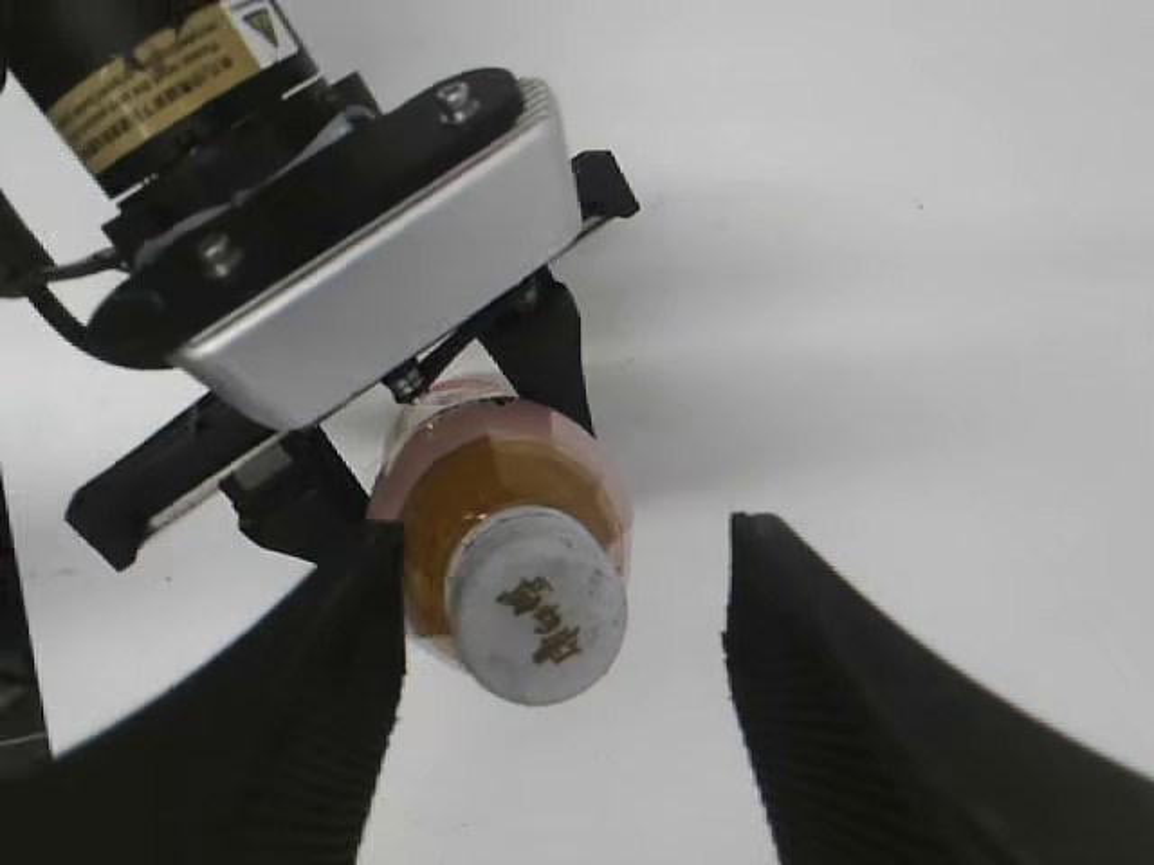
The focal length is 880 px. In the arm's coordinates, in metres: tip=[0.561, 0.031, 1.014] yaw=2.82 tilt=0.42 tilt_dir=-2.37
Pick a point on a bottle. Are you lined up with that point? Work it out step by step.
Bottle: pixel (458, 487)
Going straight down, the gripper lands at: (569, 581)
Gap right in the picture ≈ -0.012 m
Gap up in the picture ≈ 0.009 m
Picture right, in the arm's axes = (cos(yaw), sin(yaw)) = (cos(2.82), sin(2.82)) = (-0.949, 0.316)
Picture up, in the arm's axes = (-sin(yaw), cos(yaw)) = (-0.316, -0.949)
Move = gap right × picture right + gap up × picture up = -0.012 × (-0.949, 0.316) + 0.009 × (-0.316, -0.949) = (0.009, -0.012) m
Goal = tip + move = (0.561, 0.031) + (0.009, -0.012) = (0.570, 0.019) m
Length of the move = √(0.009² + (-0.012)²) = 0.015 m
Lined up (within 0.02 m)? 0.015 < 0.02, so yes
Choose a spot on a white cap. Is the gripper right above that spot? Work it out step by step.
White cap: pixel (538, 608)
Going straight down, the gripper lands at: (569, 581)
Gap right in the picture ≈ -0.005 m
Gap up in the picture ≈ -0.004 m
Picture right, in the arm's axes = (cos(yaw), sin(yaw)) = (cos(2.82), sin(2.82)) = (-0.949, 0.316)
Picture up, in the arm's axes = (-sin(yaw), cos(yaw)) = (-0.316, -0.949)
Move = gap right × picture right + gap up × picture up = -0.005 × (-0.949, 0.316) + (-0.004) × (-0.316, -0.949) = (0.006, 0.002) m
Goal = tip + move = (0.561, 0.031) + (0.006, 0.002) = (0.567, 0.033) m
Length of the move = √(0.006² + 0.002²) = 0.006 m
Lined up (within 0.02 m)? 0.006 < 0.02, so yes
